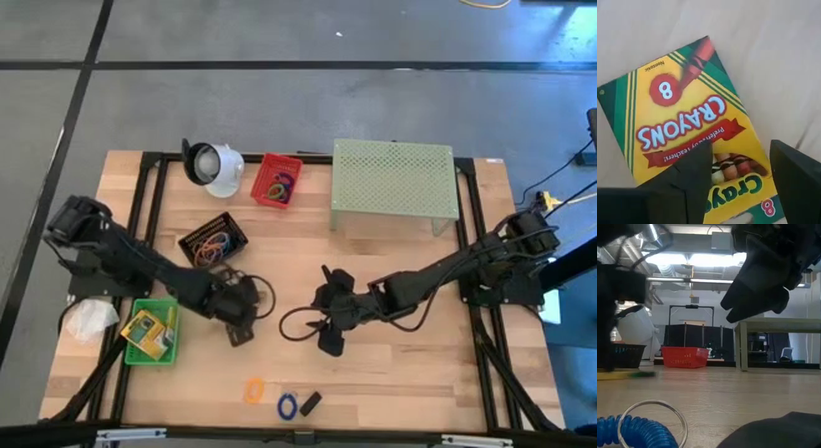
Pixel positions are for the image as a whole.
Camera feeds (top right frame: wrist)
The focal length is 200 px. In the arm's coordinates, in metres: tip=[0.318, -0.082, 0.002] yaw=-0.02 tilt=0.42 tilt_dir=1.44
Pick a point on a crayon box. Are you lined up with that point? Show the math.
Crayon box: pixel (684, 121)
Spot straight below the gripper: (740, 148)
Gap right in the picture ≈ -0.030 m
Gap up in the picture ≈ 0.015 m
Picture right, in the arm's axes = (cos(yaw), sin(yaw)) = (cos(-0.02), sin(-0.02)) = (1.000, -0.020)
Picture up, in the arm's axes = (-sin(yaw), cos(yaw)) = (0.020, 1.000)
Move = gap right · picture right + gap up · picture up = -0.030 · (1.000, -0.020) + 0.015 · (0.020, 1.000) = (-0.030, 0.016) m
Goal = tip + move = (0.318, -0.082) + (-0.030, 0.016) = (0.288, -0.066) m
Distance to move = √((-0.030)² + 0.016²) = 0.034 m
Lined up (within 0.02 m)? 0.034 ≥ 0.02, so no
